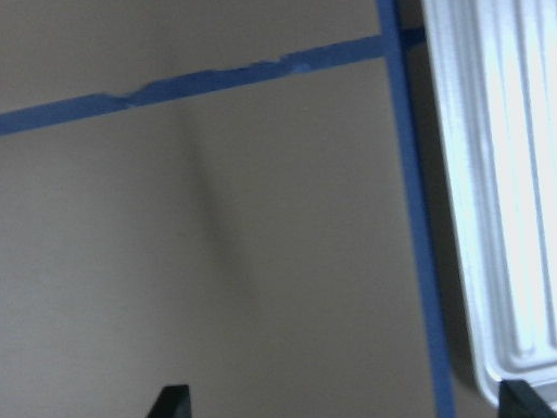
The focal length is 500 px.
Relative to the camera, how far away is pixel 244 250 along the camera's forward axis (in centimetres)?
24.9

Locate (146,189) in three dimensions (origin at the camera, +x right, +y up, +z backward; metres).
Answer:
(-0.063, 0.009, -0.244)

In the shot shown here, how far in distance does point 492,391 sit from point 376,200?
11.7 centimetres

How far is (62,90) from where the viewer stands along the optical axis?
0.236m

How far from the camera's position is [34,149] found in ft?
0.793

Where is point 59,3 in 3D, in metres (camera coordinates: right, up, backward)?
(-0.098, 0.092, -0.229)

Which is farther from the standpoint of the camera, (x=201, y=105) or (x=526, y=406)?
(x=201, y=105)

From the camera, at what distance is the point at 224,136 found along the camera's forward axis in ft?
0.781

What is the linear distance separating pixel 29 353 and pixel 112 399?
0.047 m

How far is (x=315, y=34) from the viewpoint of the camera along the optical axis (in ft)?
0.747

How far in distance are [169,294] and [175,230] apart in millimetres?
33

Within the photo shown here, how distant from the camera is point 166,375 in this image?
263 millimetres

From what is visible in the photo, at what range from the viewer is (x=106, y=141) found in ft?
0.788

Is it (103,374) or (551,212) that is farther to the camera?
(103,374)

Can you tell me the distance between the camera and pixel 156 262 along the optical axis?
251 mm

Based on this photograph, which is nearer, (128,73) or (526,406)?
(526,406)

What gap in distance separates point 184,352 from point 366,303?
9.6 centimetres

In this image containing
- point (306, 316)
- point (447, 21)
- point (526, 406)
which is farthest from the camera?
point (306, 316)

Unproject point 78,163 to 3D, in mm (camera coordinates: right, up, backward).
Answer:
(-94, 22, -243)

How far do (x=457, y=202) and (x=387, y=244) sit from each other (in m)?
0.040

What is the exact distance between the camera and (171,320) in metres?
0.257

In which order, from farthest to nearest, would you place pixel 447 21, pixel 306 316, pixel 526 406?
pixel 306 316
pixel 447 21
pixel 526 406

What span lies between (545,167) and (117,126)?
204 millimetres
